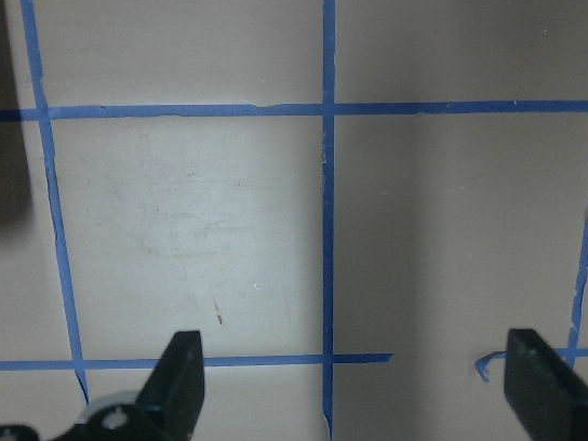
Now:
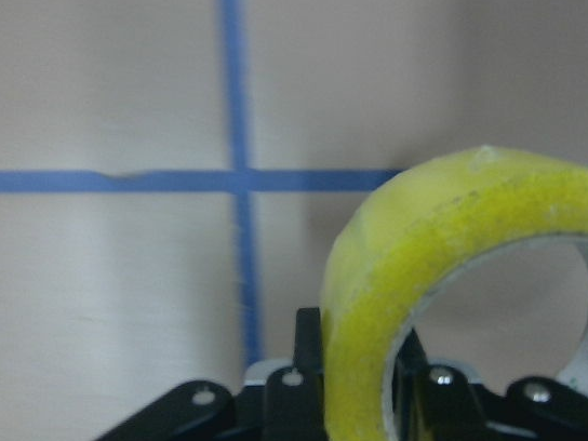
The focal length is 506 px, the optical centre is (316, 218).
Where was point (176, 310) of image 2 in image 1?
[290, 181]
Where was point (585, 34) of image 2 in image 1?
[506, 30]
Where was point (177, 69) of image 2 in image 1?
[296, 49]
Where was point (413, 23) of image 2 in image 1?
[418, 24]
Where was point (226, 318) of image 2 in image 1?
[317, 185]
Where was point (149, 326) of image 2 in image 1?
[275, 190]
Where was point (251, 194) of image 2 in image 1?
[332, 116]
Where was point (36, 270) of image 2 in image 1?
[215, 159]
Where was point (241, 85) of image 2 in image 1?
[329, 58]
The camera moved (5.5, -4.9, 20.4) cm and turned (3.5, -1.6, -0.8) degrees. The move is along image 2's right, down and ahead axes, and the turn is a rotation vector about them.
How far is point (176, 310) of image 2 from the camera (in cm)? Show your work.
In image 1: (290, 181)
Lens distortion: small
With the camera's turn undone = (290, 181) rotated by (-3.5, 1.6, 0.8) degrees = (305, 212)
Shift in x = 305 - 176 = 129 px
Pixels from centre = 305 - 316 = -11 px
Depth = (focal length * move right - pixels from centre * move ahead) / shift = (506 * 5.5 - (-11) * 20.4) / 129 = (2783 - (-224.4)) / 129 = 3007.4 / 129 = 23.3 cm
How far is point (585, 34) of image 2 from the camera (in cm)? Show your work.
In image 1: (506, 30)
Lens distortion: small
With the camera's turn undone = (506, 30) rotated by (-3.5, 1.6, 0.8) degrees = (521, 65)
Shift in x = 521 - 585 = -64 px
Pixels from centre = 521 - 316 = 205 px
Depth = (focal length * move right - pixels from centre * move ahead) / shift = (506 * 5.5 - 205 * 20.4) / (-64) = (2783 - 4182) / (-64) = -1399 / (-64) = 21.9 cm
